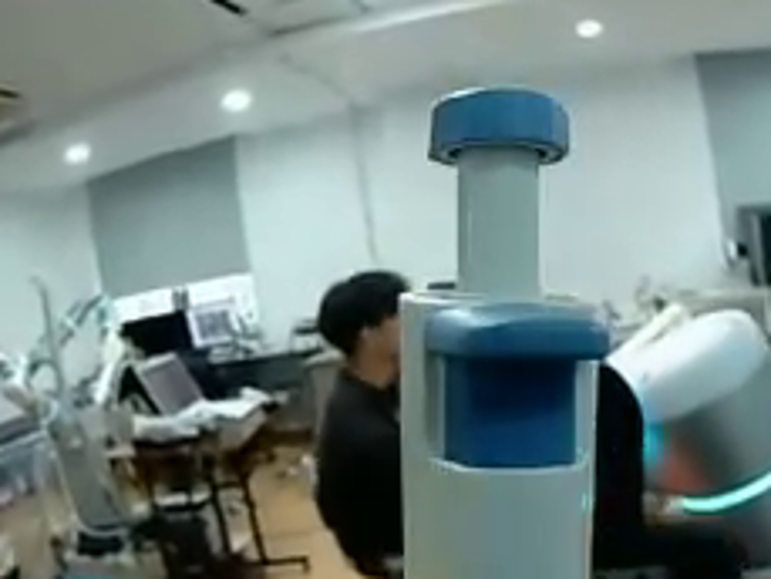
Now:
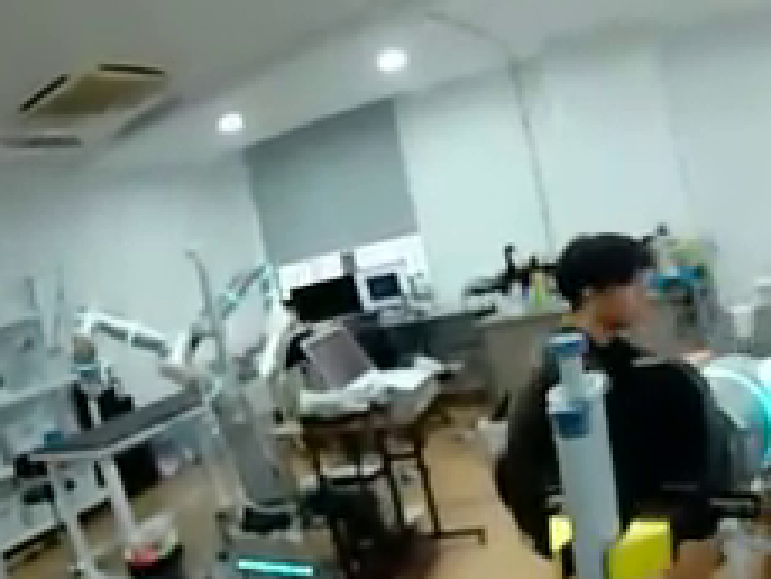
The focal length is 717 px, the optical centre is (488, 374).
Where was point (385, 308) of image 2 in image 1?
[215, 344]
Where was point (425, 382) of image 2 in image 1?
[252, 411]
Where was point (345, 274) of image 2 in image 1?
[176, 310]
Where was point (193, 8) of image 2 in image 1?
[57, 34]
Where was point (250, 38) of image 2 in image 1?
[106, 68]
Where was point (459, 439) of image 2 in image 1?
[283, 474]
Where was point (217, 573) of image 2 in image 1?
out of view
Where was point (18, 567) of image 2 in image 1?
out of view
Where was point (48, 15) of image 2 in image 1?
out of view
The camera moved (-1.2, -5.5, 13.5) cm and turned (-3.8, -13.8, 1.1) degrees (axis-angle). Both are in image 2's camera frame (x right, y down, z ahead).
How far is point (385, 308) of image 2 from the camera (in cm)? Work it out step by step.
Same point in image 1: (215, 344)
Lens distortion: too large to triangulate
Estimated depth ~ 578.0 cm
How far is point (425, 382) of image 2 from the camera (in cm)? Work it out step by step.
Same point in image 1: (252, 411)
Lens distortion: too large to triangulate
Estimated depth ~ 248.3 cm
